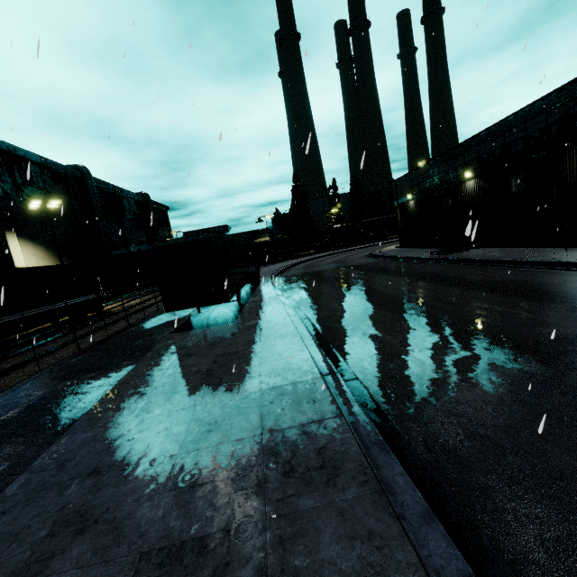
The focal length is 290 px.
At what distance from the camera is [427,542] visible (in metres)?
2.46

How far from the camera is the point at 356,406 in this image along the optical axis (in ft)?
15.0

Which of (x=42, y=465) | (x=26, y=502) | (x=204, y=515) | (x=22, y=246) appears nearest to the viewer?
(x=204, y=515)

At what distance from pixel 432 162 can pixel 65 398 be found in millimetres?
29826

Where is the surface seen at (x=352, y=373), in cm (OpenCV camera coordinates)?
(137, 181, 613)

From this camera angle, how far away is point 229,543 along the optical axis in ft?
9.14

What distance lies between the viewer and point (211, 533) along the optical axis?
292 cm

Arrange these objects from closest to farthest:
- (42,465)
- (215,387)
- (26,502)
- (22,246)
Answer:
(26,502) → (42,465) → (215,387) → (22,246)

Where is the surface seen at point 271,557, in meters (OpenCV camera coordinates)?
(-0.15, 2.41, 2.59)

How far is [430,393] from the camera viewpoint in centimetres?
506

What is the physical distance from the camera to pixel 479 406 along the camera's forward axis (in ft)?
14.8

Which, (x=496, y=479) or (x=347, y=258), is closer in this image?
(x=496, y=479)

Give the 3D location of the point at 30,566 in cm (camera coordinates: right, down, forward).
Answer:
(-261, 281, 291)

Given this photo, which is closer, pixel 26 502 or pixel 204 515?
pixel 204 515

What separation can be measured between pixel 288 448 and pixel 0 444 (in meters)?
6.38

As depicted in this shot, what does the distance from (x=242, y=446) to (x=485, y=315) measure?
25.3 ft

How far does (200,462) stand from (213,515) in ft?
3.07

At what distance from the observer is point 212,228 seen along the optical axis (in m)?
69.8

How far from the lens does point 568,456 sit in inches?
132

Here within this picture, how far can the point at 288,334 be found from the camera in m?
8.93

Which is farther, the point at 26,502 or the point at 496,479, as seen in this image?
the point at 26,502

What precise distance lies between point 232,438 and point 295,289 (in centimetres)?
1513

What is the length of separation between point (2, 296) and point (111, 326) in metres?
13.7
